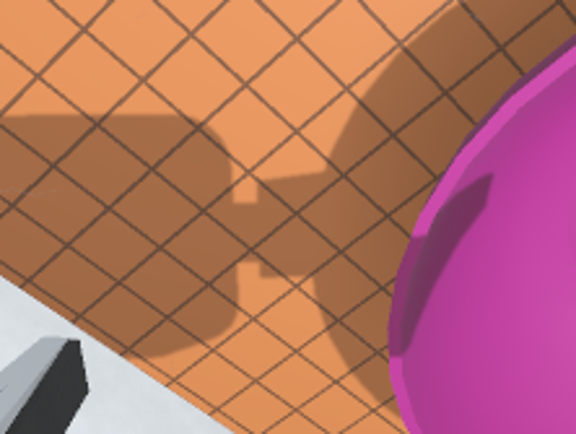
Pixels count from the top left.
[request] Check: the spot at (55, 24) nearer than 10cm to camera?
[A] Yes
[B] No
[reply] B
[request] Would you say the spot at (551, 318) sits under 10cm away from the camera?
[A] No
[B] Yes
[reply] A
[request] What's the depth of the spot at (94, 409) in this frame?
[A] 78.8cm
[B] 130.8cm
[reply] A
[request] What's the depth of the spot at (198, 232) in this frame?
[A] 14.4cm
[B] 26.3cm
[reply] B
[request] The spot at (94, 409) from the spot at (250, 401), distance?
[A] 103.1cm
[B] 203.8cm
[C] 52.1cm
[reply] C
